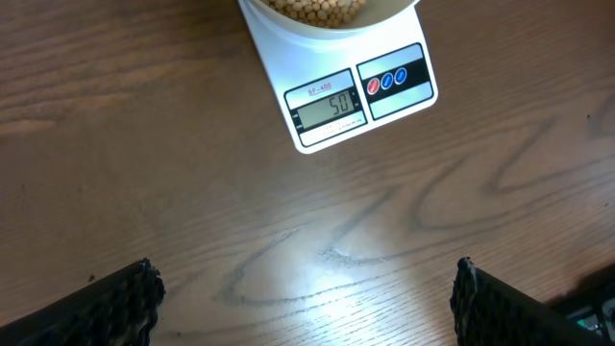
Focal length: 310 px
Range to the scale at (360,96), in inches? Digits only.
11.6
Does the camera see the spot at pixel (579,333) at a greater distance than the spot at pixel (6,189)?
No.
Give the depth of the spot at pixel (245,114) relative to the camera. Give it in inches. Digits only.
11.8
